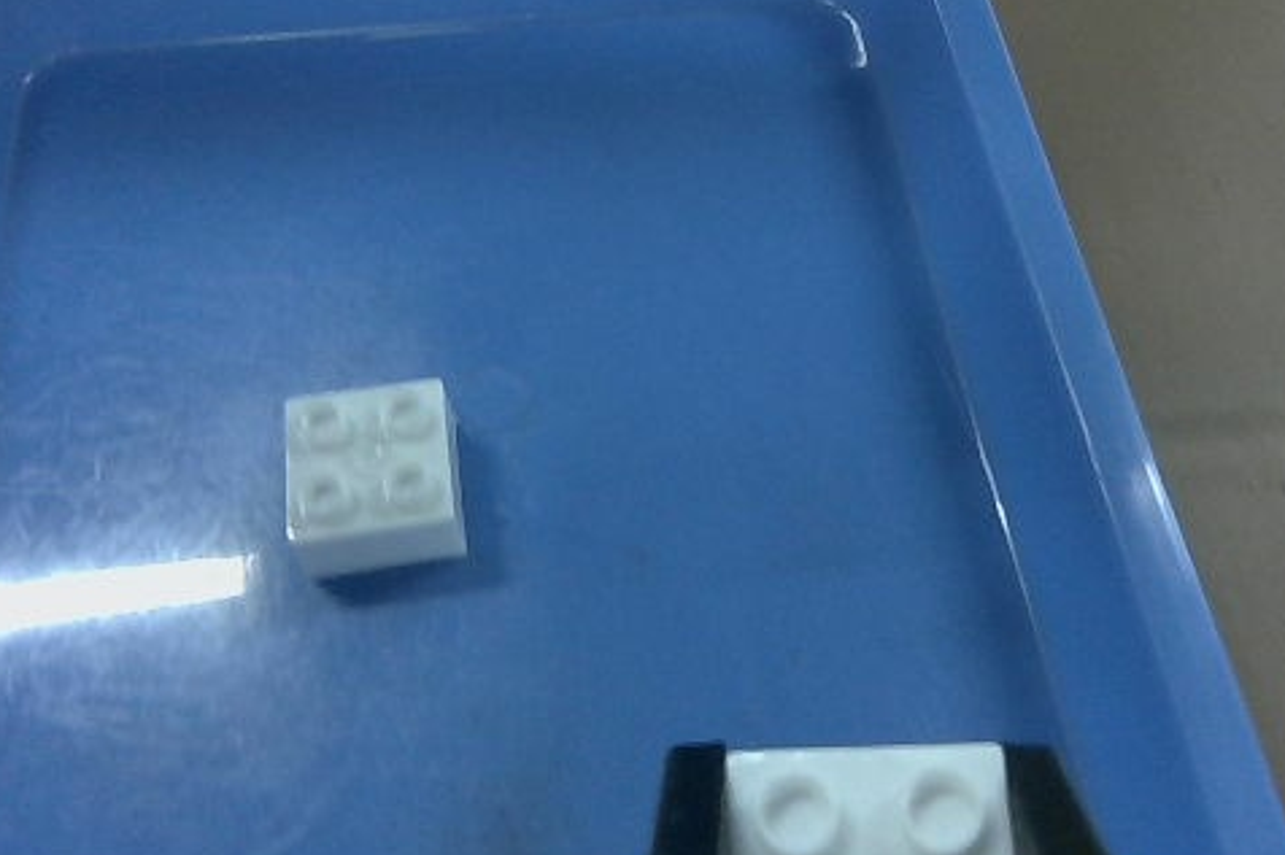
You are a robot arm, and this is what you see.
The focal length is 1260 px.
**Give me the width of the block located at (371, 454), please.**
Looks like 0.033 metres.

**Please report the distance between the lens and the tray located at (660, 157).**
I'd estimate 0.323 metres.

